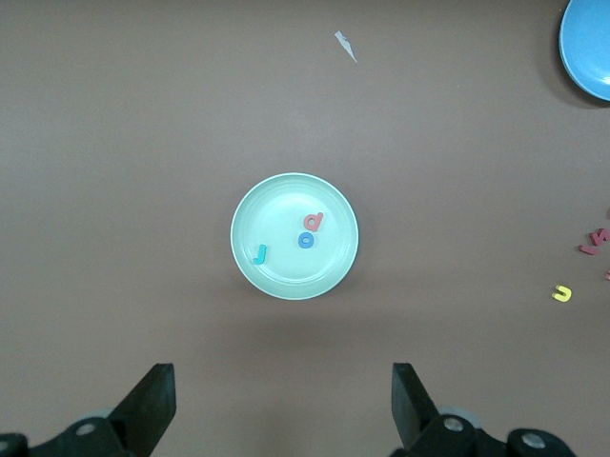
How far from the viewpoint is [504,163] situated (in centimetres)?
57.8

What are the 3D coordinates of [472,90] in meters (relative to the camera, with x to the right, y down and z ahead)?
(0.254, -0.219, 0.567)

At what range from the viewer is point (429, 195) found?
585mm

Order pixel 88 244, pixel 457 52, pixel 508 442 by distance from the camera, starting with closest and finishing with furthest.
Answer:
pixel 508 442, pixel 457 52, pixel 88 244

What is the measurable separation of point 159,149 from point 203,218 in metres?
0.13

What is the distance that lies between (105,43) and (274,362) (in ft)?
1.88

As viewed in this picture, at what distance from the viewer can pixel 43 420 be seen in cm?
63.2

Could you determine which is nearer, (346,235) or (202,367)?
(346,235)

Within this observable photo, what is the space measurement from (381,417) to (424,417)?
57.6cm

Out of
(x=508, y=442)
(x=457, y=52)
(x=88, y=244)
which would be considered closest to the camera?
(x=508, y=442)

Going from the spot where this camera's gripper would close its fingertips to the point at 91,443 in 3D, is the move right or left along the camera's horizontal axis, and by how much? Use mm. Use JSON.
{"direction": "left", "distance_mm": 47}

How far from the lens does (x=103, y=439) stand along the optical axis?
99mm

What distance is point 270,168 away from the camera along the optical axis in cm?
58.4

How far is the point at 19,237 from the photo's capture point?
0.60 m

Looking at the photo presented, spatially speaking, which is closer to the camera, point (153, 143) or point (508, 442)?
point (508, 442)

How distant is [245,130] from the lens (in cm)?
57.9

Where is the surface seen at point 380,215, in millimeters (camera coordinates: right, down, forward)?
(116, -27, 589)

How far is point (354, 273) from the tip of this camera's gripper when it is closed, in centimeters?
44.3

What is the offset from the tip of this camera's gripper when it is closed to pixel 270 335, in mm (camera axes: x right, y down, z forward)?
(-52, 108, 447)

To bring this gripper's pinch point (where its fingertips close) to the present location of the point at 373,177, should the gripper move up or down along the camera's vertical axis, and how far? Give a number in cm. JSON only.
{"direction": "up", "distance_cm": 14.9}

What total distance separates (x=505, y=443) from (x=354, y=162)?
50.9 centimetres

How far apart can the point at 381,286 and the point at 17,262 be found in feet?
1.97

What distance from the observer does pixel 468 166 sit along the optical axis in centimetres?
57.9

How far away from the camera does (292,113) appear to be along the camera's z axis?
0.57m

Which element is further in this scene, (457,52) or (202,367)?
(202,367)

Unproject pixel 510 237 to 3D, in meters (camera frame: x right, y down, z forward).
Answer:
(0.325, 0.008, 0.589)

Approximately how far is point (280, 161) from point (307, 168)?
43 millimetres
